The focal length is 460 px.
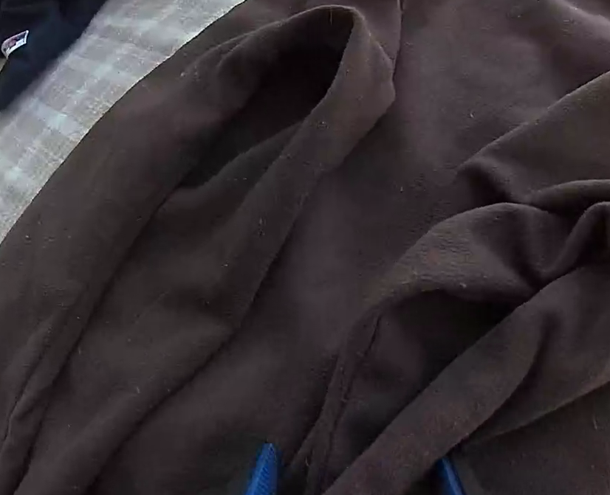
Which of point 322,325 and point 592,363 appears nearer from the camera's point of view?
point 592,363

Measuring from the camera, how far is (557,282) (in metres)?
0.113

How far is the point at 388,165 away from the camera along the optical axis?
0.161m

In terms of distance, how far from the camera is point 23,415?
14.4 cm

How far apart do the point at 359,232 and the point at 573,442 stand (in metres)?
0.095

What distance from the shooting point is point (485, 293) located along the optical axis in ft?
0.389

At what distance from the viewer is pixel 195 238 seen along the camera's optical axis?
0.163 meters

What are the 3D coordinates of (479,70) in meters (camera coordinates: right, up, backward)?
(0.072, 0.079, -0.175)

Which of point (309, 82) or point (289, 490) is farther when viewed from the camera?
point (309, 82)

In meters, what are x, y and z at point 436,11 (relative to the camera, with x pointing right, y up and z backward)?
(0.060, 0.120, -0.198)

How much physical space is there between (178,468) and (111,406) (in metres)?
0.032

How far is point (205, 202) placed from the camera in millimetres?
166

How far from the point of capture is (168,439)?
0.134 m

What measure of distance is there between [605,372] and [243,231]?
118 millimetres

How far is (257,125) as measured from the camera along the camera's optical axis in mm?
179

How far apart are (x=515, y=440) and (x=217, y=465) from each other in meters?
0.089

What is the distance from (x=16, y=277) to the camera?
16.5cm

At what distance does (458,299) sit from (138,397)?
0.349 ft

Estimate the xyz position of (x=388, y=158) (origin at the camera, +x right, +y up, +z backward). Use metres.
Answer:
(0.030, 0.033, -0.163)

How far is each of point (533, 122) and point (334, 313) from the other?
99 mm
